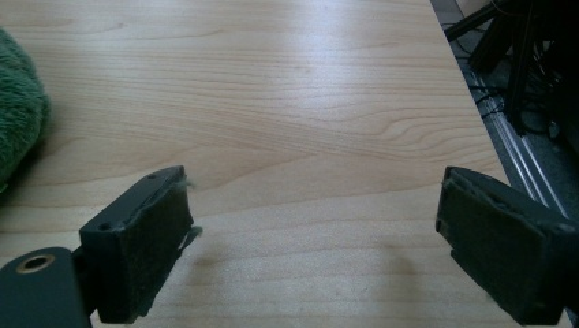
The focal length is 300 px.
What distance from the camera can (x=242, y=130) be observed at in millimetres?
143

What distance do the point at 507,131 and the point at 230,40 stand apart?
4.266ft

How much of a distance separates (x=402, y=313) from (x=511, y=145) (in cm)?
128.8

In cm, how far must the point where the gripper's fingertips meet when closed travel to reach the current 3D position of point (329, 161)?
2.5

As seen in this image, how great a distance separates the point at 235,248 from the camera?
0.361 feet

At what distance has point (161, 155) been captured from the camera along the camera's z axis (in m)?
0.133

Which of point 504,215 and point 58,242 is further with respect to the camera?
point 58,242

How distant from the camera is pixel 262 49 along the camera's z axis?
7.15 inches

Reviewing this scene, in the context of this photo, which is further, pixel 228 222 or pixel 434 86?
pixel 434 86

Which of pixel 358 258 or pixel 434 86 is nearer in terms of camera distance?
pixel 358 258

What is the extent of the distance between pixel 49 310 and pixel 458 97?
0.185 meters

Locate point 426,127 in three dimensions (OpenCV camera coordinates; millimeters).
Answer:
(69, -18, 149)

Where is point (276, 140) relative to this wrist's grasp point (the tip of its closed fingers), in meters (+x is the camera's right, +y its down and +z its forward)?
(-0.015, -0.018, 0.028)

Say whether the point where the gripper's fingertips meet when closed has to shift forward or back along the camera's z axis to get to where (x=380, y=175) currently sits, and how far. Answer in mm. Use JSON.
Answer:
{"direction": "forward", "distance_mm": 19}

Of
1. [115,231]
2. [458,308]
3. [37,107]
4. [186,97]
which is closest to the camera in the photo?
[115,231]

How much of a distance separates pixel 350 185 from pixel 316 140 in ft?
0.092

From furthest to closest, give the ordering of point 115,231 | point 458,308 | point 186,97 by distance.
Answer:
point 186,97
point 458,308
point 115,231

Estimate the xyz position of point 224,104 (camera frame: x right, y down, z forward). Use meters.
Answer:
(-0.033, -0.030, 0.153)

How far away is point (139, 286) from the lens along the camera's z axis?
0.065 m

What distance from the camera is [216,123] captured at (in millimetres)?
145

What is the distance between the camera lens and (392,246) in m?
0.112

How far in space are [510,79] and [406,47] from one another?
117.7 centimetres

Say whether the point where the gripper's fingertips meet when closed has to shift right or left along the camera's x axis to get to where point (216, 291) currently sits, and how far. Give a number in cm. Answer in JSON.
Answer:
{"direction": "left", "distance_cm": 3.4}

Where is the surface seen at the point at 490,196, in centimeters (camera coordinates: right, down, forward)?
(5.0, 0.8, 7.3)

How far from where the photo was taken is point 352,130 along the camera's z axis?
0.479 feet

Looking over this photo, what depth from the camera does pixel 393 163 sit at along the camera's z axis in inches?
5.33

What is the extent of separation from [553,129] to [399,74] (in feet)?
4.474
